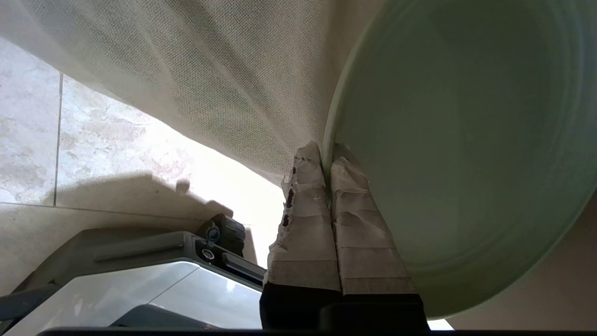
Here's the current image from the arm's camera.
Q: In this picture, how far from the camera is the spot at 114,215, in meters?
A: 0.607 m
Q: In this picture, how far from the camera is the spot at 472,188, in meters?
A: 0.191 m
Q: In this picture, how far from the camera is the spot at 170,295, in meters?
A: 0.435 m
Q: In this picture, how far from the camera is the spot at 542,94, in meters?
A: 0.176 m
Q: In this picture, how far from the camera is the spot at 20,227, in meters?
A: 0.560 m
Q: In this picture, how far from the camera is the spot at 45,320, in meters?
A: 0.403 m
